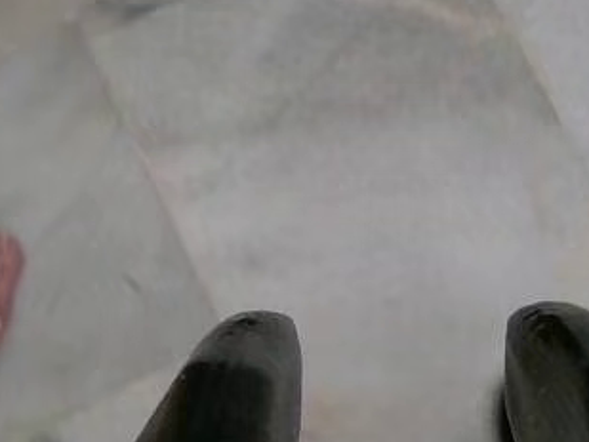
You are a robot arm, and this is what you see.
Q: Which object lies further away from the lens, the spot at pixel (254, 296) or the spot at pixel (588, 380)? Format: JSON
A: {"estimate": "spot at pixel (254, 296)"}
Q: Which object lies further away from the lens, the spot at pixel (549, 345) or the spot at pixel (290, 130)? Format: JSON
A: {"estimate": "spot at pixel (290, 130)"}
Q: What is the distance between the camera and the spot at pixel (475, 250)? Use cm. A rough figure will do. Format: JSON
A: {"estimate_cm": 63}
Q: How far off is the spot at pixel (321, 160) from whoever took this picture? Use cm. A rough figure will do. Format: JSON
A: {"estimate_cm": 67}
